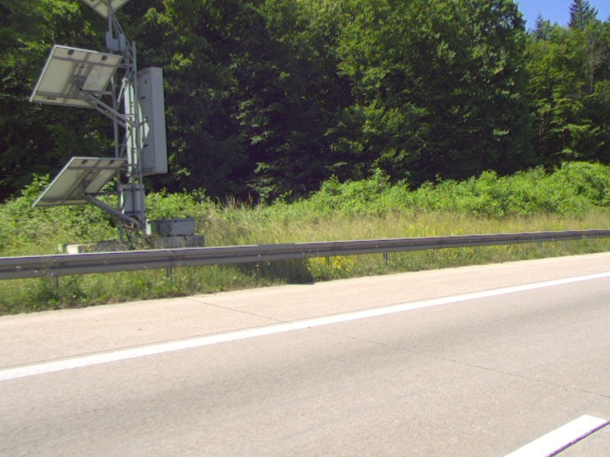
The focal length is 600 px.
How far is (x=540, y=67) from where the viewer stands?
222ft

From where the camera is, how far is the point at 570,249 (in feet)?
65.2

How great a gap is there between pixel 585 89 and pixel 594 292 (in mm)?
65544

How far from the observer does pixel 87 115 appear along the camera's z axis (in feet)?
75.9

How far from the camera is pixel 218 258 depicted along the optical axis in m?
10.8

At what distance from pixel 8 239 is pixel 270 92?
29538 mm

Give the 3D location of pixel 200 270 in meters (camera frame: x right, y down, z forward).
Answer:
(-1.94, 0.74, 10.99)

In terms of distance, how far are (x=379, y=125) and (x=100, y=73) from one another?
3293 centimetres

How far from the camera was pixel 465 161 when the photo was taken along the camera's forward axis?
45.5 m

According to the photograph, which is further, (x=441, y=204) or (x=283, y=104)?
(x=283, y=104)

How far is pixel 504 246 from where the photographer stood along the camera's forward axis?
17.9 meters

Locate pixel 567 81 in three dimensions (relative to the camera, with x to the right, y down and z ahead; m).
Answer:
(28.30, -15.34, 65.30)

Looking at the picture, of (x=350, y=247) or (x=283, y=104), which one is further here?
(x=283, y=104)

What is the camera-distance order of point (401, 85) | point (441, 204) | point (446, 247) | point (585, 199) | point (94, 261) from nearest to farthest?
point (94, 261) → point (446, 247) → point (441, 204) → point (585, 199) → point (401, 85)

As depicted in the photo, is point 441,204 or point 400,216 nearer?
point 400,216

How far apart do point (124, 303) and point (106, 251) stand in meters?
2.53

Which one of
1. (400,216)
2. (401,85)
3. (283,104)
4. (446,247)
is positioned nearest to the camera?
(446,247)

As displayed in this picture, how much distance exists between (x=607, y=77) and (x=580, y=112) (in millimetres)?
8226

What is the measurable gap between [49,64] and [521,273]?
35.0 feet

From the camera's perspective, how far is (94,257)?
9181 millimetres

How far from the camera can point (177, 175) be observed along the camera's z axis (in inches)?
1179

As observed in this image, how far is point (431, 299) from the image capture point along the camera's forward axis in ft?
31.8

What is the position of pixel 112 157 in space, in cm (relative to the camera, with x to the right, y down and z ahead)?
(-376, -133, 1149)
